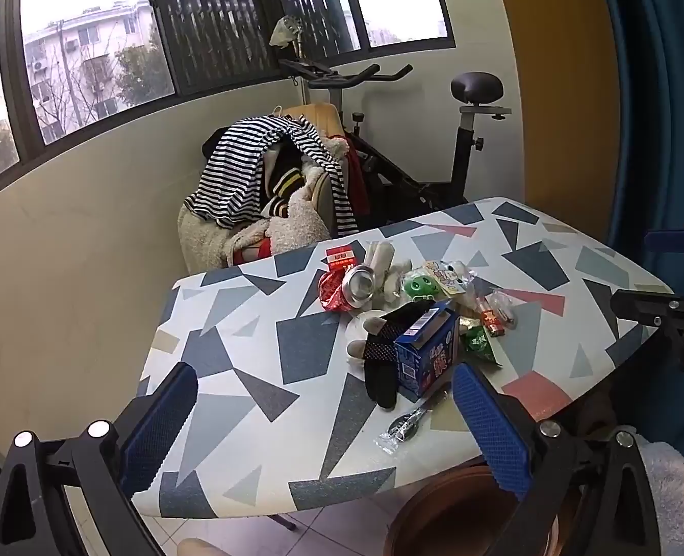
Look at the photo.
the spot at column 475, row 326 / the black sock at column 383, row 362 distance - 13.4 centimetres
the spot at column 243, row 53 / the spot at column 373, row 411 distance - 184.5 centimetres
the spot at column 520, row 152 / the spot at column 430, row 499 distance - 134.1 centimetres
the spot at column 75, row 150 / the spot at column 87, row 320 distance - 60.1 centimetres
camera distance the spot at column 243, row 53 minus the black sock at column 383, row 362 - 97.9 centimetres
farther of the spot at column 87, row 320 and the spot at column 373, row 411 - the spot at column 87, row 320
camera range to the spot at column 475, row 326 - 39.5 centimetres
